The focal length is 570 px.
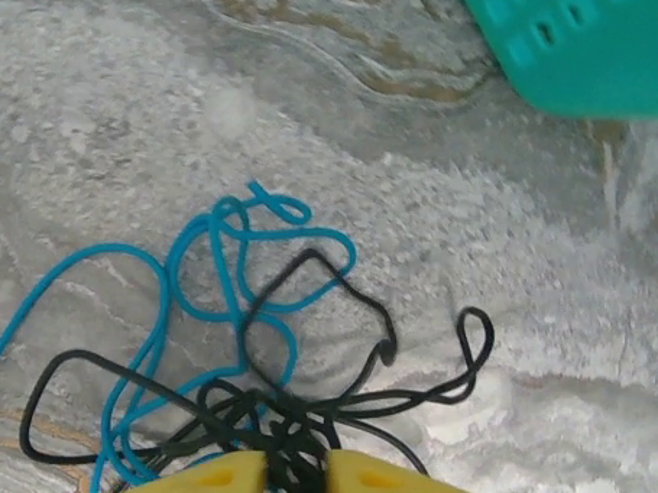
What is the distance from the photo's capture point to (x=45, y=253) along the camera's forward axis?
0.406ft

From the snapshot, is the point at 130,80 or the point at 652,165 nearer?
the point at 130,80

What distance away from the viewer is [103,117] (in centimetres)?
12.8

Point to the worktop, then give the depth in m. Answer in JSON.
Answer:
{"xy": [36, 94], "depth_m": 0.125}

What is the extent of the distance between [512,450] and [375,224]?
67 mm

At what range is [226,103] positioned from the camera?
13.3 cm

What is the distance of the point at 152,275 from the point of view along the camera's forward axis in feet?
0.421

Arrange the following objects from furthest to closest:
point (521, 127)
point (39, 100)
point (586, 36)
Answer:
point (521, 127) → point (39, 100) → point (586, 36)

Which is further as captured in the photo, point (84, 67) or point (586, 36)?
point (84, 67)

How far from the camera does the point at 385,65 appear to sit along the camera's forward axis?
141mm

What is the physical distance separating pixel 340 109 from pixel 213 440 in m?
0.082

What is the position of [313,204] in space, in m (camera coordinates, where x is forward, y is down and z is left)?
(0.137, -0.010, 0.004)

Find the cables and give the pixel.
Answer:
(253, 370)

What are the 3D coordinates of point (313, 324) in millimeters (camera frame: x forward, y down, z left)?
(135, 19, 4)

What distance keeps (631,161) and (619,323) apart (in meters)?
0.042

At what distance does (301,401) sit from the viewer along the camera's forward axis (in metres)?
0.134

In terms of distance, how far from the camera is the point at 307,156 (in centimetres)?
13.7

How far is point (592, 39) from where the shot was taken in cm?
10.2
